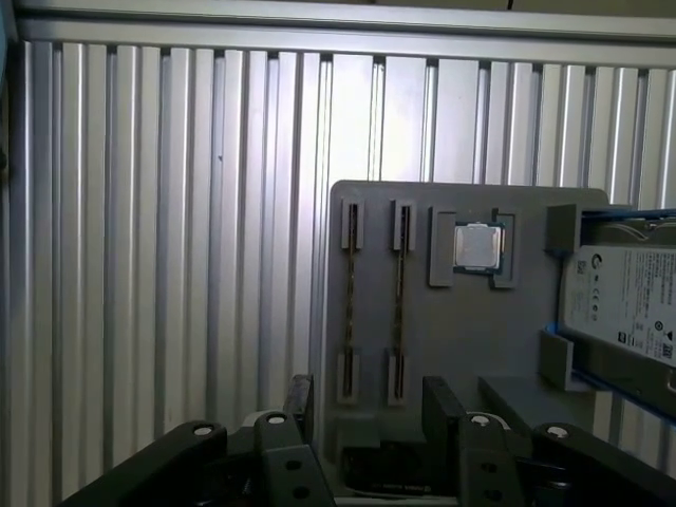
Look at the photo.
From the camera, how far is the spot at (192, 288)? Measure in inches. The spot at (192, 288) sits about 12.4 in away.
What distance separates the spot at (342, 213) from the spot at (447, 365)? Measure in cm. Just about 13.7 cm.
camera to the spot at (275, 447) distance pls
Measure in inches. It's about 3.7 in away.
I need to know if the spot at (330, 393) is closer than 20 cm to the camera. No
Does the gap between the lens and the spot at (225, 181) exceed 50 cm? No
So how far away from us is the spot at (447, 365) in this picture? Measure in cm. 31.1 cm, roughly.
